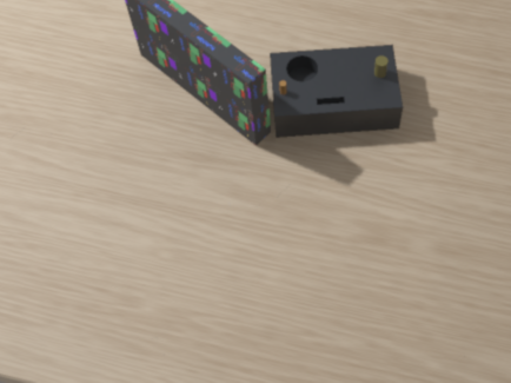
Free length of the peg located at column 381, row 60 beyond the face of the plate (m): 0.022
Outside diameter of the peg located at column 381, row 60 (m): 0.013
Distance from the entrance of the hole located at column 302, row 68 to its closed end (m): 0.022
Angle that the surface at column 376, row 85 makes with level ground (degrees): 0
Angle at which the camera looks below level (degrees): 63
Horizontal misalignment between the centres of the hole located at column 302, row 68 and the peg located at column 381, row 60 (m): 0.084
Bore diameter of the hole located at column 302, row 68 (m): 0.034
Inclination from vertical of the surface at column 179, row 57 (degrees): 0
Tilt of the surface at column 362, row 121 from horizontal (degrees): 90
